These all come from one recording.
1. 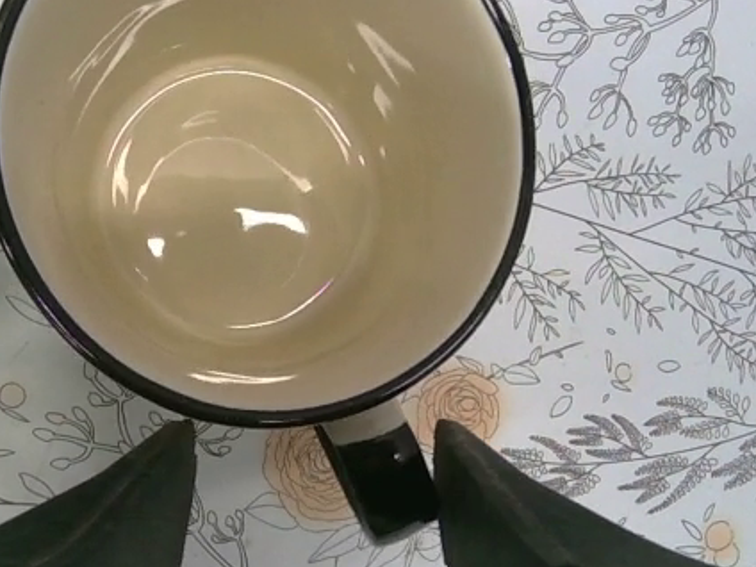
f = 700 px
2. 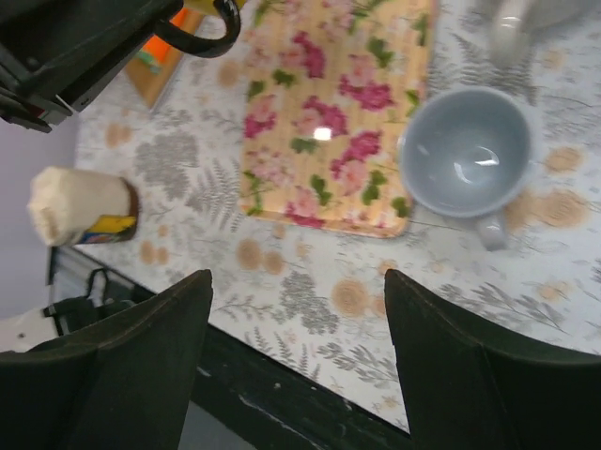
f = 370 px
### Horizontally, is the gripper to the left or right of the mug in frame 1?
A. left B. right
B. right

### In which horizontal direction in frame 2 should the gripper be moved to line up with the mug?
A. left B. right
B. right

